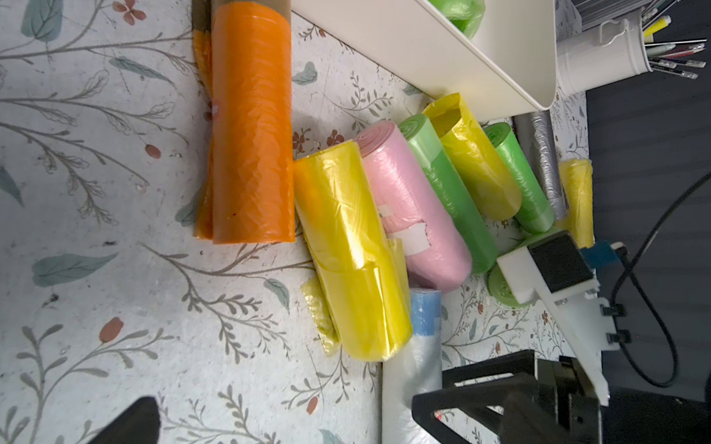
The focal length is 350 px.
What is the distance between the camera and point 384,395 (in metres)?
0.262

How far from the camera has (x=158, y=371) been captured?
167 mm

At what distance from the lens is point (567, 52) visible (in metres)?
0.606

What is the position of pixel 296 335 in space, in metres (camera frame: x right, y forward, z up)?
(-0.039, 0.224, -0.069)

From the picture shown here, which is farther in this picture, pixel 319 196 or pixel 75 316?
pixel 319 196

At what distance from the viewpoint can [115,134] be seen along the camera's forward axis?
15.9 cm

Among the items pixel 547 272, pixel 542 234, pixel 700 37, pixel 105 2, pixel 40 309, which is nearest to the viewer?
pixel 40 309

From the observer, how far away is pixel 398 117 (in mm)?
315

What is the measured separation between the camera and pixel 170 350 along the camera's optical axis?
0.561 ft

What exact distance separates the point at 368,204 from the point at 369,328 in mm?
70

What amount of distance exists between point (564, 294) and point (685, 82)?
2.353 ft

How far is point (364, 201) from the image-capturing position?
209mm

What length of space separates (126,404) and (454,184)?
259mm

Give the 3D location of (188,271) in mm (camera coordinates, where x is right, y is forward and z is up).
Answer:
(-90, 180, -25)

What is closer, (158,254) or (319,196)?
(158,254)

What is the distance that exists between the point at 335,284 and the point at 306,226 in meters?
0.038

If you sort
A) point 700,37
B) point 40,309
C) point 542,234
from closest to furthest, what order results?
point 40,309 < point 542,234 < point 700,37

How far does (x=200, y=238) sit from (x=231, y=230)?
31 mm

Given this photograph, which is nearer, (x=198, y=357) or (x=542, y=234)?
(x=198, y=357)

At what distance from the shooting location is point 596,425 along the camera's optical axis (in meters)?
0.178

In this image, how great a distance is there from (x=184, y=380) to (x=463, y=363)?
27.5 centimetres

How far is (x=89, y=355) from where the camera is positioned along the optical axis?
14.7 cm

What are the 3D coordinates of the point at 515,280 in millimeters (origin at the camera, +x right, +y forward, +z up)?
(95, 218, -33)
